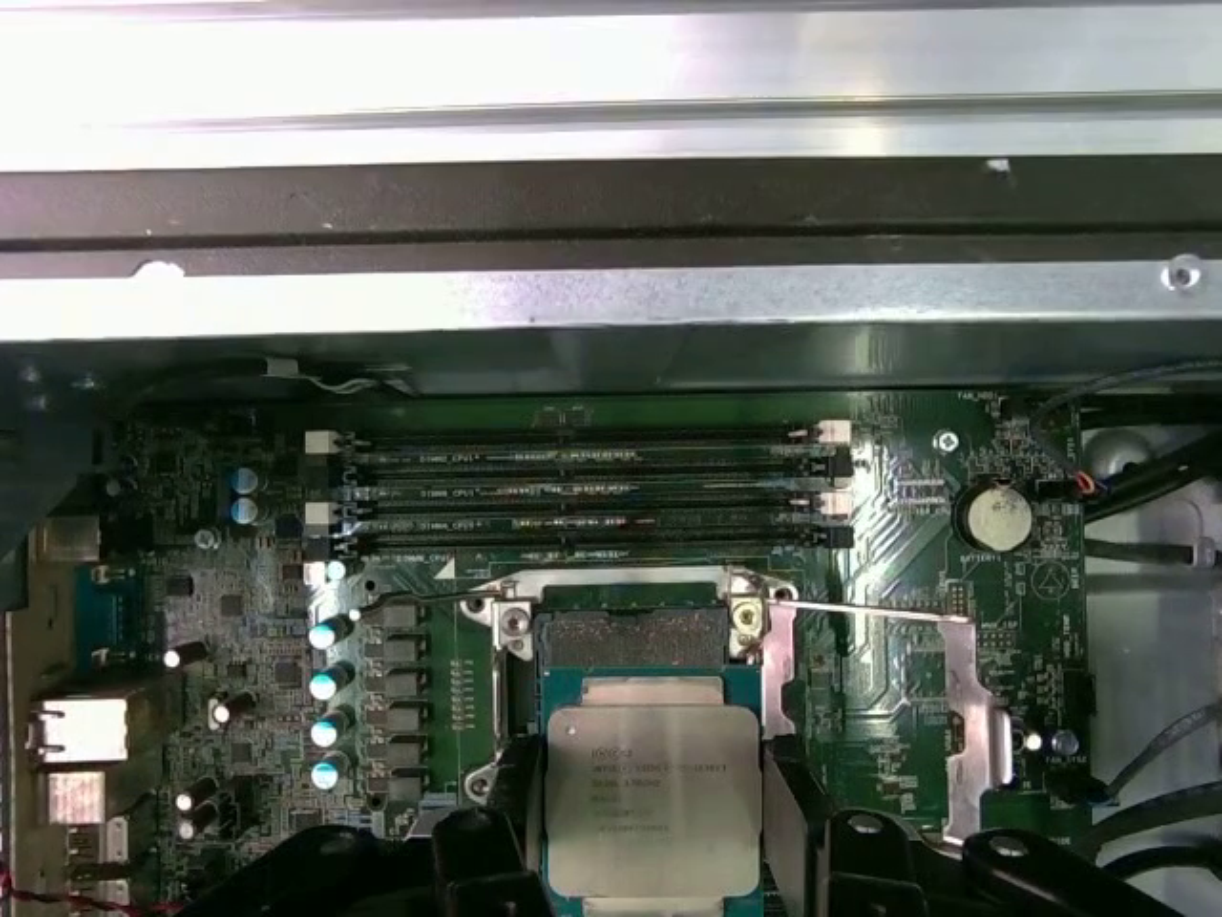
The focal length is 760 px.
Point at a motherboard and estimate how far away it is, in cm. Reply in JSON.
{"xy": [379, 591], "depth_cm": 23.2}
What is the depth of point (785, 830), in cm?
13.0
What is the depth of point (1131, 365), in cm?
20.0
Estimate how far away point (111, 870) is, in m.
0.21
